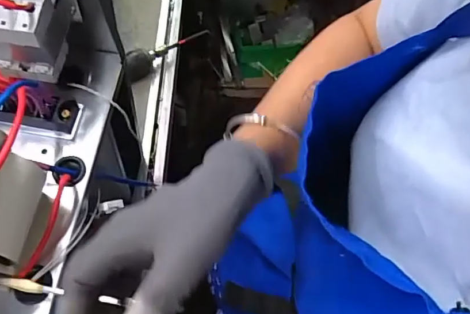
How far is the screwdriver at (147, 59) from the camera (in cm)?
75.9
